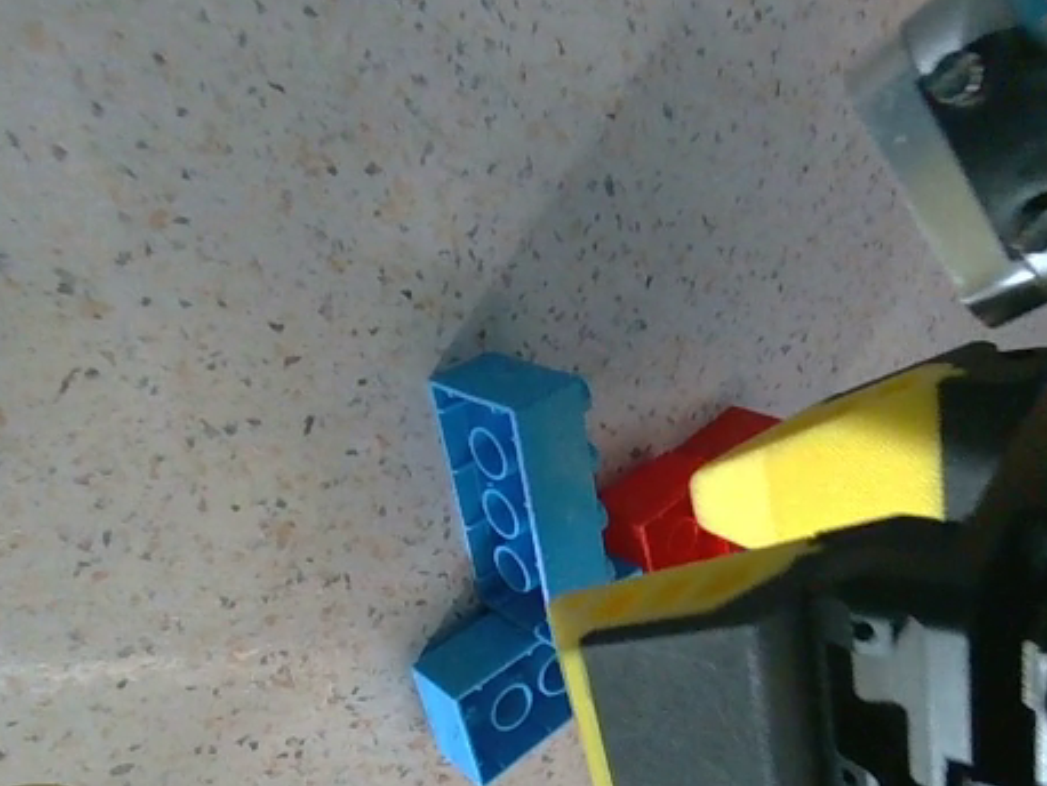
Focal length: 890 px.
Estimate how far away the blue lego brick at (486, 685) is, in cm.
23.7
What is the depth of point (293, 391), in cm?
18.5
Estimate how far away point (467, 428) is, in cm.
21.1
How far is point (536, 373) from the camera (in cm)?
19.7
